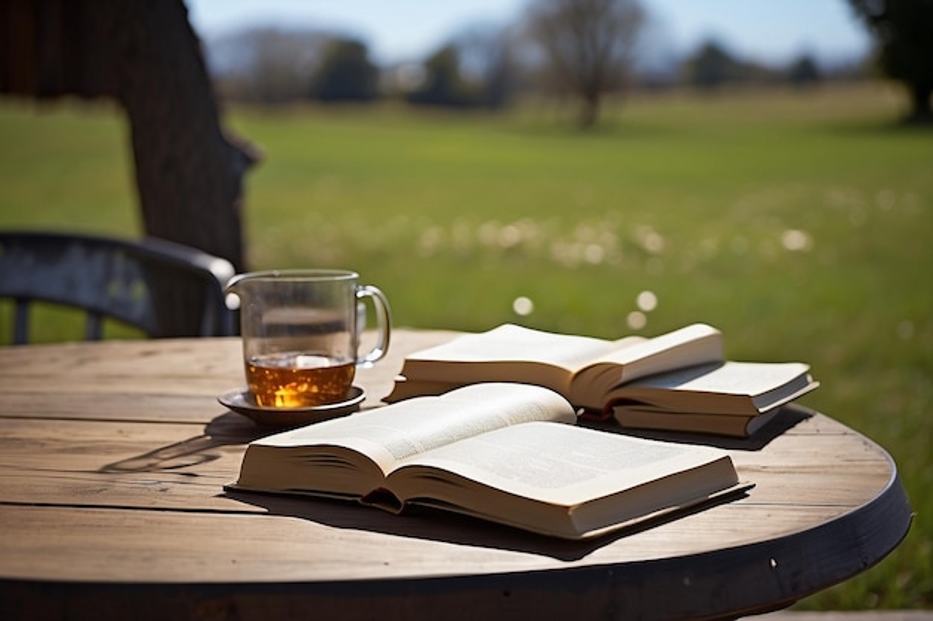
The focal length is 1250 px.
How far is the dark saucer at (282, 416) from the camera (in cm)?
131.0
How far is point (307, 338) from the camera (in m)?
1.311
